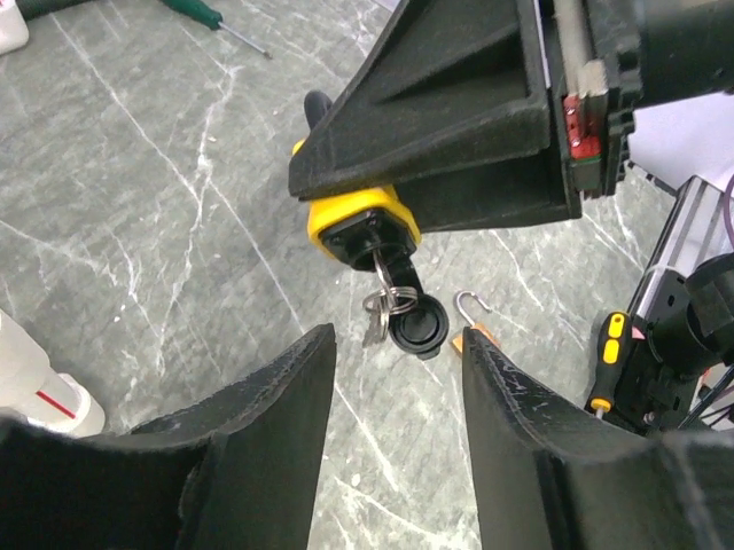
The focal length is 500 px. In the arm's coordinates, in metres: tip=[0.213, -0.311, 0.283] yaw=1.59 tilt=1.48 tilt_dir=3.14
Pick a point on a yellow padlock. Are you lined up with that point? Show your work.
Yellow padlock: pixel (465, 292)
Where the gripper would land, going straight down: (320, 495)
Offset right in the image ~ 0.115 m
Offset up in the image ~ 0.189 m
Image right, in the arm's axes = (cos(yaw), sin(yaw)) = (cos(1.59), sin(1.59)) = (-0.019, 1.000)
Image up, in the arm's axes = (-sin(yaw), cos(yaw)) = (-1.000, -0.019)
Move = offset right * image right + offset up * image up = 0.115 * (-0.019, 1.000) + 0.189 * (-1.000, -0.019) = (-0.191, 0.111) m
Target = tip + move = (0.213, -0.311) + (-0.191, 0.111) = (0.022, -0.200) m
Length of the move = sqrt((-0.191)**2 + 0.111**2) = 0.221 m
Lined up (within 0.02 m)? 0.221 >= 0.02, so no
